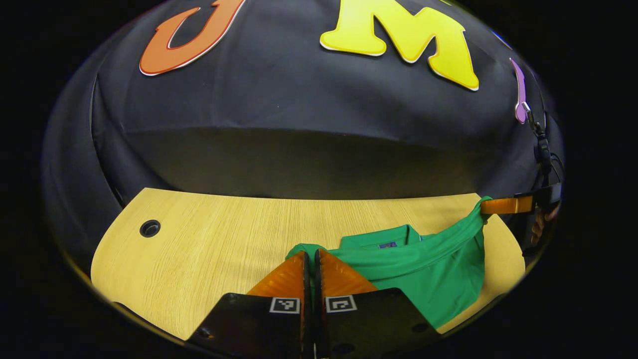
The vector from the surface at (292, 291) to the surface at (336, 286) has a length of 2.4 cm.
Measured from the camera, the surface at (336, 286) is 6.8 cm away.
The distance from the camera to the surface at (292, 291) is 6.4 cm.
